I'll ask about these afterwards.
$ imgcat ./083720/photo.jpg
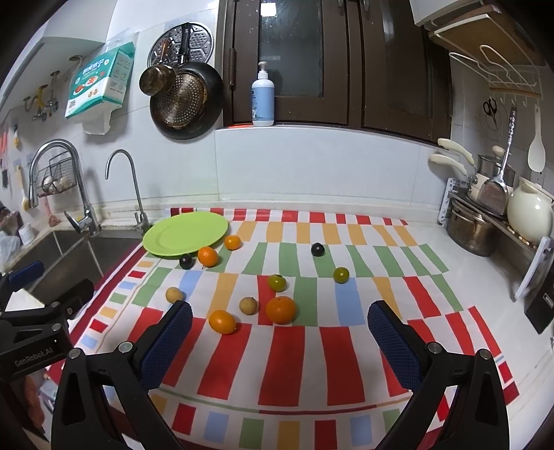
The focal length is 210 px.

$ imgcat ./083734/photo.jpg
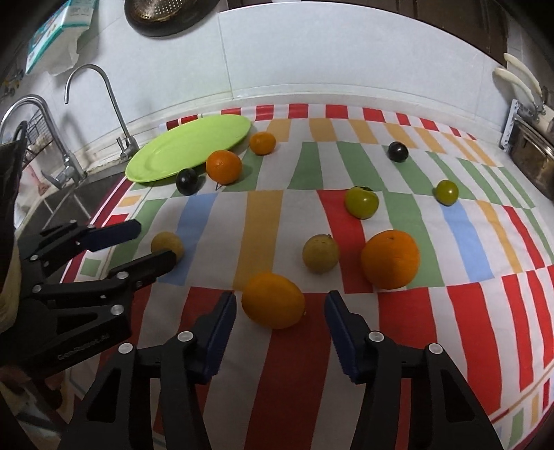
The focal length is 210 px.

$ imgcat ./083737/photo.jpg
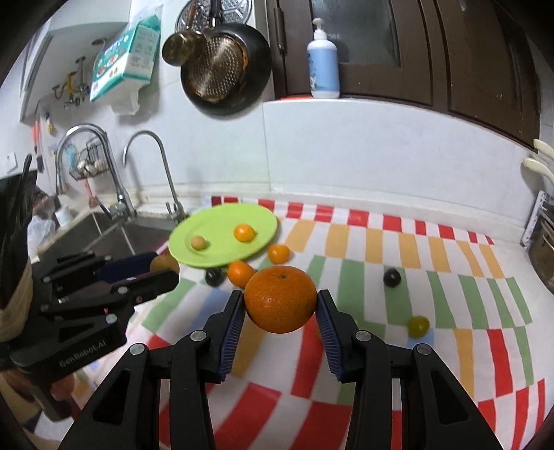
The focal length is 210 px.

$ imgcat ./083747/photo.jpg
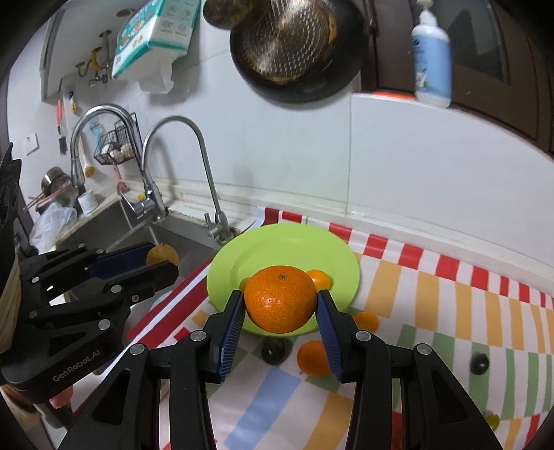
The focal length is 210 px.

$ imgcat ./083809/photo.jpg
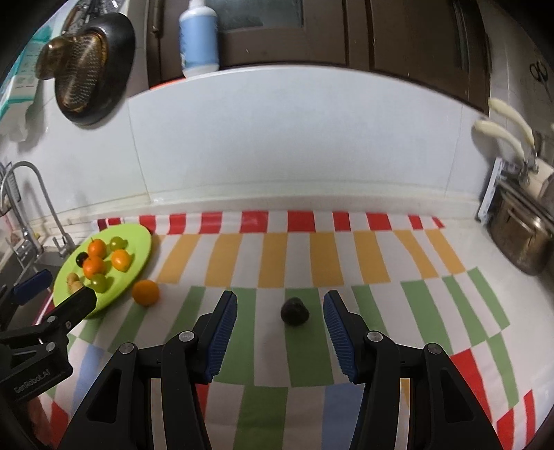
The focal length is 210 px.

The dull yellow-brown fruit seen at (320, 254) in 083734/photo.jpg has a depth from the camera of 13.3 cm.
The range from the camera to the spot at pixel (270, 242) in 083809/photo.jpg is 30.5 cm.
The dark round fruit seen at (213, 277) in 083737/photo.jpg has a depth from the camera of 29.4 cm.
